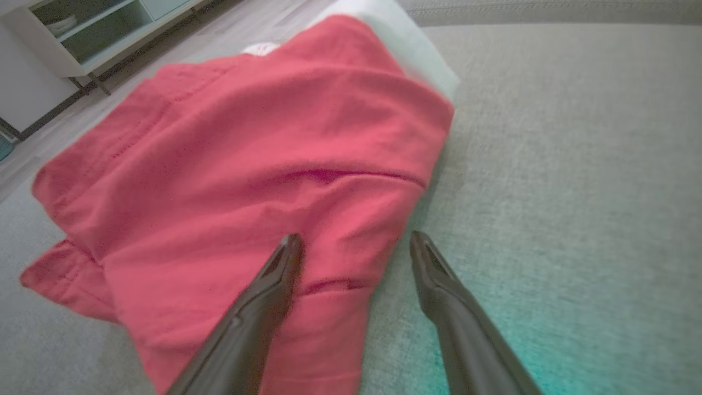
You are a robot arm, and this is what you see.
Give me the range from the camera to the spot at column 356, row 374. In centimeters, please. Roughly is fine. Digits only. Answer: 9
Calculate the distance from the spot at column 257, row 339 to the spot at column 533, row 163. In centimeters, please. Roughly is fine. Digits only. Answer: 13
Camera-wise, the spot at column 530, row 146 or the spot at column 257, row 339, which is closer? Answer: spot at column 257, row 339
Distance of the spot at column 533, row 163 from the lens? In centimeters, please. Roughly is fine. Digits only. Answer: 12
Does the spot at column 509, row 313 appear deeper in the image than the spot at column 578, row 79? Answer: No
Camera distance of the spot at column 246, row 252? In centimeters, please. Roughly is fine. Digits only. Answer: 10
